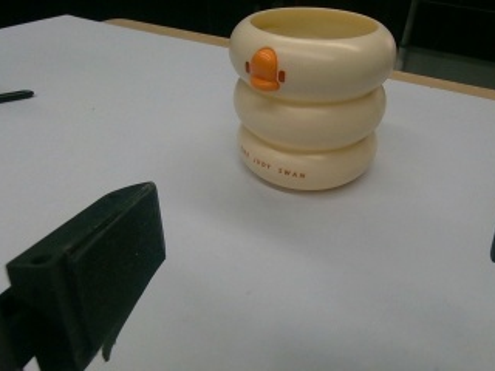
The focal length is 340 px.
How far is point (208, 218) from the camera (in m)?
0.21
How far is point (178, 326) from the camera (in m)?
0.15
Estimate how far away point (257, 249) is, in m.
0.19
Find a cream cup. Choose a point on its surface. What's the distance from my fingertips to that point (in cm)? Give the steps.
Where the fingertips would meet: at (326, 204), depth ≈ 11.2 cm
Cream cup: at (313, 54), depth ≈ 17.1 cm
Ahead = object depth − fingertip depth = 17.1 − 11.2 = 5.9 cm
Right of the fingertips ≈ -0.2 cm
Down from the fingertips ≈ -7.3 cm
Total distance = √(ahead² + right² + down²) = √(5.9² + (-0.2)² + (-7.3)²) = 9.4 cm
